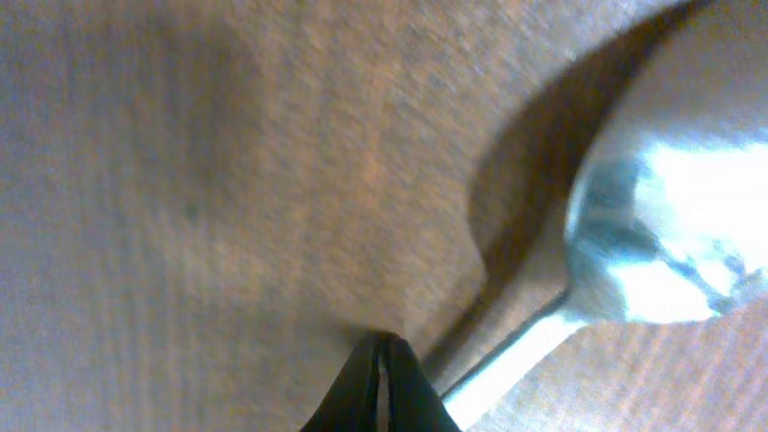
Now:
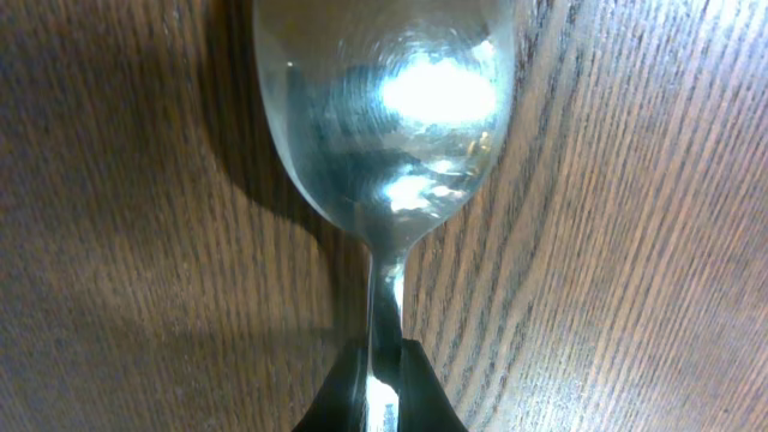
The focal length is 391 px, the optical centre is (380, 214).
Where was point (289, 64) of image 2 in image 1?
moved
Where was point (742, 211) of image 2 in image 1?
out of view
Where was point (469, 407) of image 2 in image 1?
out of view
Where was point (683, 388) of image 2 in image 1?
out of view
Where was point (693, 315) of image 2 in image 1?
out of view
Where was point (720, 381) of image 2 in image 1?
out of view
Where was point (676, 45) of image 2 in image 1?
out of view
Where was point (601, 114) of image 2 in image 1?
out of view
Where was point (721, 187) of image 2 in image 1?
out of view
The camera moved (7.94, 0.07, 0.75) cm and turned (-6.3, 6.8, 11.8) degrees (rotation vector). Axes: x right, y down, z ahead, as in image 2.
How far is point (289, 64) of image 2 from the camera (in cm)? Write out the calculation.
In image 1: it moved, so can't triangulate
Depth by eye: about 6.5 cm
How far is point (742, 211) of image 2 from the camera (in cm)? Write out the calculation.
In image 1: out of view, so can't triangulate
Depth by eye: about 9.0 cm
